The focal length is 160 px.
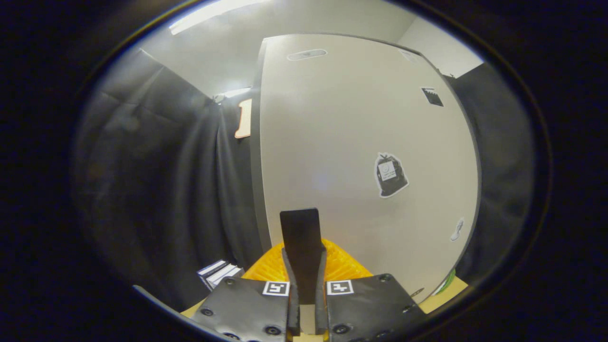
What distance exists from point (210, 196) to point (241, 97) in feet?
2.535

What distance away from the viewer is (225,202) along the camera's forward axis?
2.412 ft

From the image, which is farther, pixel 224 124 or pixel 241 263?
pixel 224 124

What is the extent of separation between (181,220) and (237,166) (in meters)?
0.435

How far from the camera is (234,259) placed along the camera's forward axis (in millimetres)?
704

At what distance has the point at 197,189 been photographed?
2.128 feet

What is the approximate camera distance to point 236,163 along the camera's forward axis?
0.756 meters

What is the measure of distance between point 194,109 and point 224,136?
294 mm

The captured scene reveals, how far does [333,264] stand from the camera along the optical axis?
0.094 meters

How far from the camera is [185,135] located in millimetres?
597

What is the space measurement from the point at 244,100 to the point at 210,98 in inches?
11.15

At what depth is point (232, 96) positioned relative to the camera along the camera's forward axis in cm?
89.5

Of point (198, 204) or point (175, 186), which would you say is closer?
point (175, 186)

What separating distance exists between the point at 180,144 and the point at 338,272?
85.6cm

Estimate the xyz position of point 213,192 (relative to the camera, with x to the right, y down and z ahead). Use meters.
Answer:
(-0.519, 0.097, 0.738)

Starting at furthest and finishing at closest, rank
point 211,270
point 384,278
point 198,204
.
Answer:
point 198,204 > point 211,270 > point 384,278

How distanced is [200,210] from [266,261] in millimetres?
752

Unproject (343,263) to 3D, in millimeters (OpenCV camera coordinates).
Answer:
(26, 72, 94)

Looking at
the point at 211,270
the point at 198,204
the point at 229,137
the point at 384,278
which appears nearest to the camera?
the point at 384,278

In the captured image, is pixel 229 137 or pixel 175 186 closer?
pixel 175 186

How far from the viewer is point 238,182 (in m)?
0.737

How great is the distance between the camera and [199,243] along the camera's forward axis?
1.838 feet

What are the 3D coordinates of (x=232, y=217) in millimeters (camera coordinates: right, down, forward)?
(-394, 239, 718)
